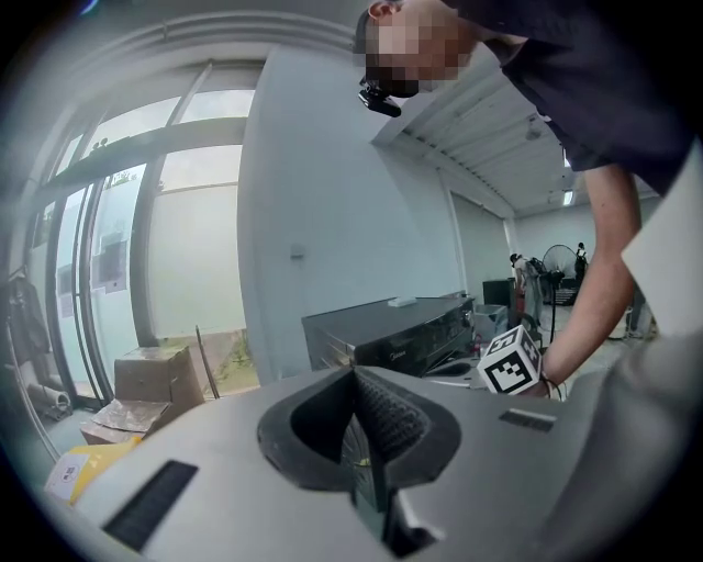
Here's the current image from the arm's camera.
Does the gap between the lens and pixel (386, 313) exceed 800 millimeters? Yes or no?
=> no
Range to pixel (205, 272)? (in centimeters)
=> ~104.9 centimeters
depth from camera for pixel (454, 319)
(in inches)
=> ~19.5 inches
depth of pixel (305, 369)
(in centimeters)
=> ~105.0 centimeters
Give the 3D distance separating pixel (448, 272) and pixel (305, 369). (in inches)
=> ~73.2 inches
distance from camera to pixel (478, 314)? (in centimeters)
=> ~146.1 centimeters
